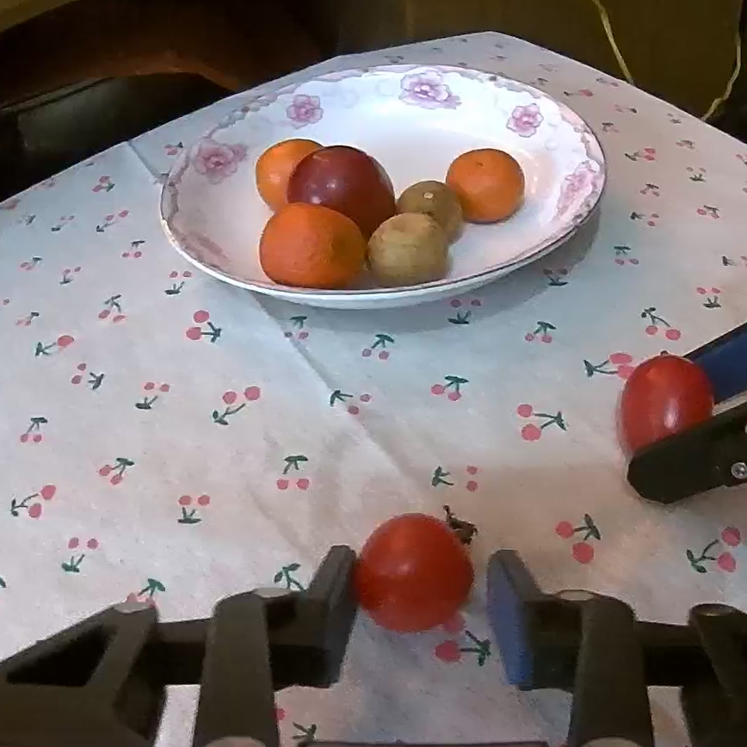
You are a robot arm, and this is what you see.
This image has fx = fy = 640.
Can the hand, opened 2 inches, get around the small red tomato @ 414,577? yep
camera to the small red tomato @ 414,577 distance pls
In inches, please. 5.6 inches
